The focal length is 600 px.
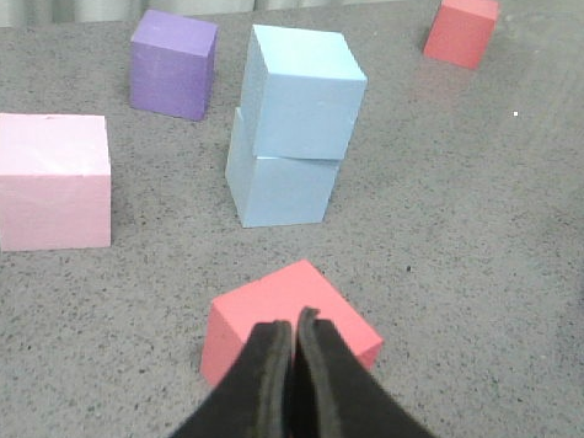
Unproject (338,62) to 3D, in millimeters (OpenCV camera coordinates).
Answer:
(28, -95, 367)

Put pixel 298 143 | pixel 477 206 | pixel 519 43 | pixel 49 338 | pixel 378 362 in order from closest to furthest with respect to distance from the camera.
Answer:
1. pixel 49 338
2. pixel 378 362
3. pixel 298 143
4. pixel 477 206
5. pixel 519 43

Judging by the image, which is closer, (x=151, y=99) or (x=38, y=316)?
(x=38, y=316)

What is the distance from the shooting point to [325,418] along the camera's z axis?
3.24 inches

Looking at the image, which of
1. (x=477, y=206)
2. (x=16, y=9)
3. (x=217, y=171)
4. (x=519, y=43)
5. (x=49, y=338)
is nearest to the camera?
(x=49, y=338)

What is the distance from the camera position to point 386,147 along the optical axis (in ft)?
1.749

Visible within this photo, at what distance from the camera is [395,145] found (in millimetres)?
537

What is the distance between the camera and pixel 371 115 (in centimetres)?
57.1

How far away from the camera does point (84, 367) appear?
318 mm

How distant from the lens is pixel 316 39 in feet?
1.261

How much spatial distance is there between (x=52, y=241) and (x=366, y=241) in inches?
8.26

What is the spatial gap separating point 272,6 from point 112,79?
258 millimetres

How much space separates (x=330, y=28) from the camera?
0.699 m

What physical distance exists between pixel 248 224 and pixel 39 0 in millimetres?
356

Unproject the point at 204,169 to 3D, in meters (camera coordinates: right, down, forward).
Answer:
(-0.067, -0.038, 0.460)

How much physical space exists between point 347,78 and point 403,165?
0.579 feet

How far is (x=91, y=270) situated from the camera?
367 mm

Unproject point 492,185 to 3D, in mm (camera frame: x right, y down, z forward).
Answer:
(171, -29, 517)

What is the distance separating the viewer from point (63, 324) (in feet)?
1.097

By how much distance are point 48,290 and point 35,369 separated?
0.174 ft

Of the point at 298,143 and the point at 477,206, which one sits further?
the point at 477,206

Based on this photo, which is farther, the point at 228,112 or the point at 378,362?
the point at 228,112

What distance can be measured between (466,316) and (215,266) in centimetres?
16.7
